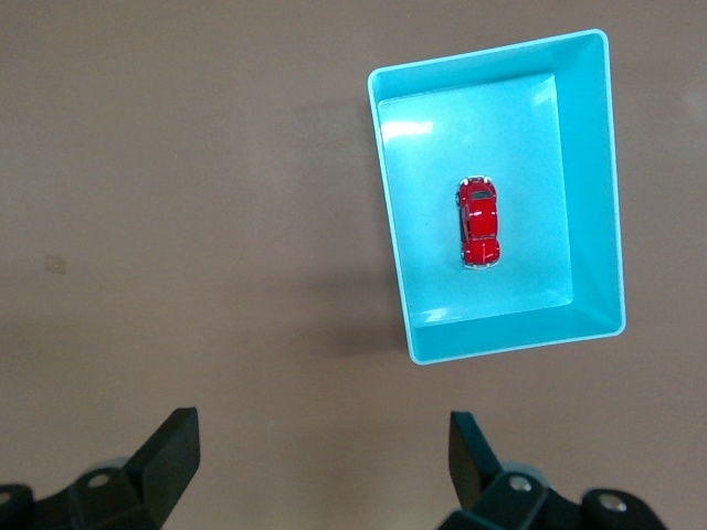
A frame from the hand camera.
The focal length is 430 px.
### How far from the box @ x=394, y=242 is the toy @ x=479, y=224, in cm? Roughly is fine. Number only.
12

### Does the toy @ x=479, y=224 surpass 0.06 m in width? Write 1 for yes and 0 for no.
0

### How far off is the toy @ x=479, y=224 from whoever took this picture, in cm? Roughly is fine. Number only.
51

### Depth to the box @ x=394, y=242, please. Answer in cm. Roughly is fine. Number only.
47

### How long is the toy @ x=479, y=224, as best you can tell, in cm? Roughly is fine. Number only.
11

